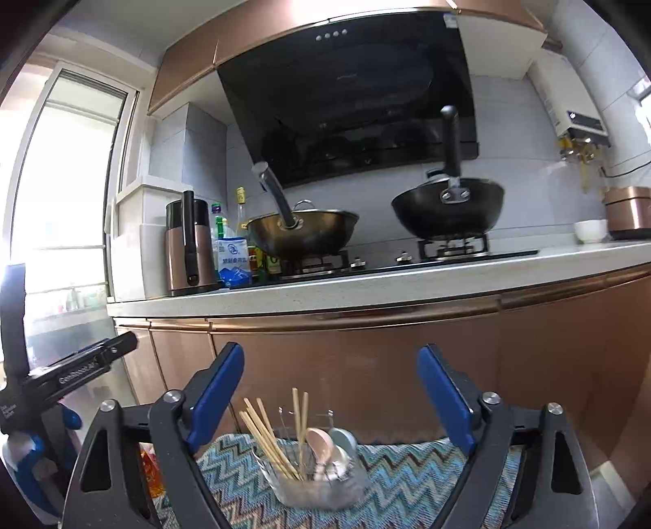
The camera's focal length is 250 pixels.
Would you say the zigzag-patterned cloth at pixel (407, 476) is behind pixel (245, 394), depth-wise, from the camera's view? no
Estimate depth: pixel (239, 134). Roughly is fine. 1.06 m
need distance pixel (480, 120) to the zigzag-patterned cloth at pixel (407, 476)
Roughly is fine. 1.21 m
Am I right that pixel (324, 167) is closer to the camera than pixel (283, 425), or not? no
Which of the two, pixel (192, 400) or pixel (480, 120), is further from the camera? pixel (480, 120)
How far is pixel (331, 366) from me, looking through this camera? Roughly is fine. 0.42 m
